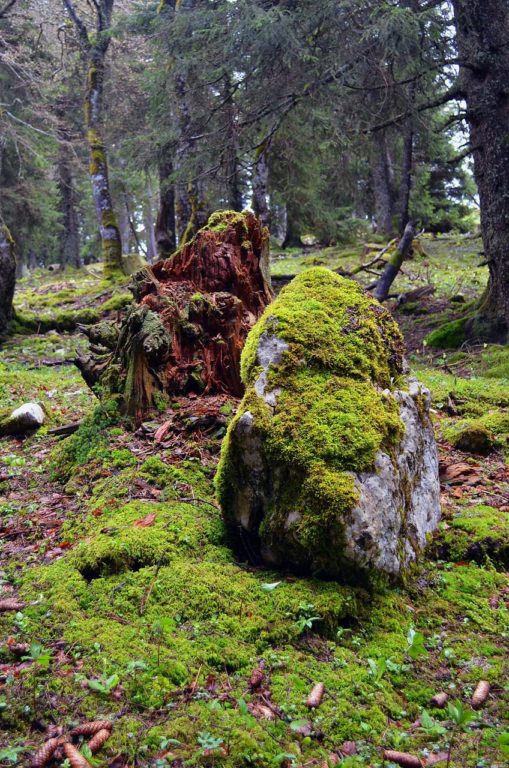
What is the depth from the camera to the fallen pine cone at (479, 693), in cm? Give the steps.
Edge pixels: (487, 681), (473, 709)
True size across the line of sight ≈ 14.3 cm
Size in the image = √((487 - 473)² + (709 - 681)²) = 31 px
Focal length ≈ 510 px
Distance from the camera = focal length · true size / size in the image = 510 · 14.3 / 31 = 235.3 cm
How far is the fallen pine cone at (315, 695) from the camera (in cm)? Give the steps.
Edge pixels: (322, 682), (311, 708)
True size across the line of sight ≈ 12.7 cm
Size in the image = √((322 - 311)² + (708 - 682)²) = 28 px
Distance from the camera = focal length · true size / size in the image = 510 · 12.7 / 28 = 231.3 cm
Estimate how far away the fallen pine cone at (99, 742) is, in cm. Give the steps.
Edge pixels: (110, 729), (91, 753)
True size across the line of sight ≈ 11.6 cm
Size in the image = √((110 - 91)² + (753 - 729)²) = 31 px
Distance from the camera = focal length · true size / size in the image = 510 · 11.6 / 31 = 190.8 cm
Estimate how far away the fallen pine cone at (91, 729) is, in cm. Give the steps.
Edge pixels: (69, 733), (112, 723)
True size across the line of sight ≈ 17.7 cm
Size in the image = √((112 - 69)² + (733 - 723)²) = 44 px
Distance from the camera = focal length · true size / size in the image = 510 · 17.7 / 44 = 205.2 cm
